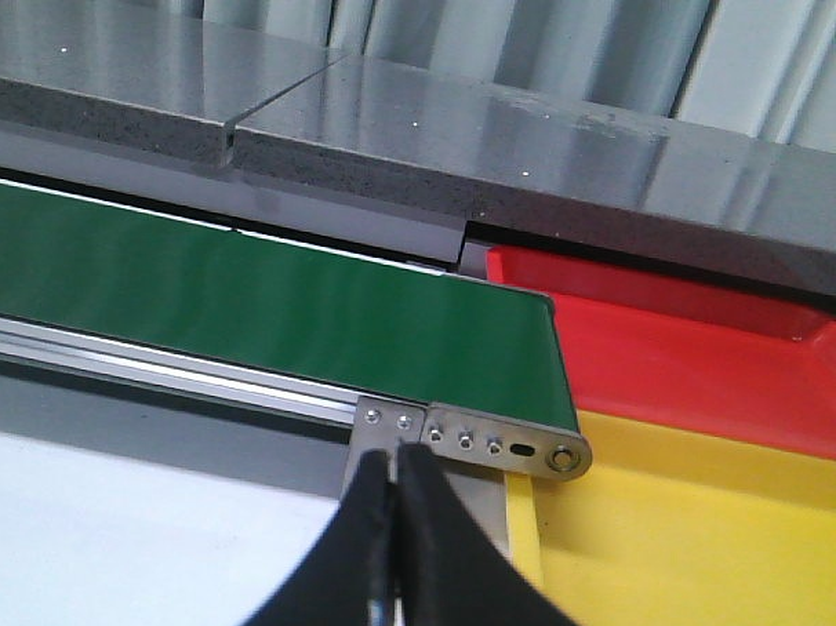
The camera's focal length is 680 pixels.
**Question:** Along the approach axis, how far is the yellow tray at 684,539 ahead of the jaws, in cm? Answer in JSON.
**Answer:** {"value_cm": 20.7}

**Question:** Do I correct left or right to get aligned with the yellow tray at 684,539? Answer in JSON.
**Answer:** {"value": "right"}

